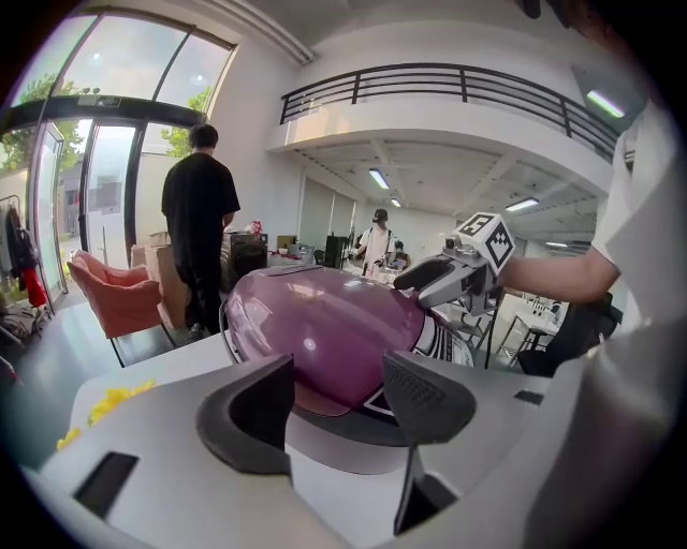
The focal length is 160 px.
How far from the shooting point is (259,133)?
87.79 inches

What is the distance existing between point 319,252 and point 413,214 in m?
3.462

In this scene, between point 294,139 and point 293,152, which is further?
point 293,152

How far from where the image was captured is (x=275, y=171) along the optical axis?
9.459 ft

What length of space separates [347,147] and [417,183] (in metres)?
2.219

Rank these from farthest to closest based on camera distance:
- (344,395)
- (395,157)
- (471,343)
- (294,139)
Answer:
(395,157), (294,139), (471,343), (344,395)

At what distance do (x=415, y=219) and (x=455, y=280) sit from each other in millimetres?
5787

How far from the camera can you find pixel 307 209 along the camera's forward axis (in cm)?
417.4

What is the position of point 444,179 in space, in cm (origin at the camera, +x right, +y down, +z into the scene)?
(241.0, -217.7, 299.5)

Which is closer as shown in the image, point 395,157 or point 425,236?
point 395,157

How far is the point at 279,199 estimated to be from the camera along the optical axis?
325.5 cm

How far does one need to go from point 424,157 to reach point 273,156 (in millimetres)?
2898

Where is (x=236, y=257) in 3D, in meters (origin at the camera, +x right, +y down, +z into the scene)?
(-1.322, -0.220, 1.890)

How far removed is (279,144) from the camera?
7.589 ft

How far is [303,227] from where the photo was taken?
4.251 meters

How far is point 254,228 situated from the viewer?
2.215 m

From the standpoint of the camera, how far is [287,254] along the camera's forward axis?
3387 millimetres

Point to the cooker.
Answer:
[321, 332]
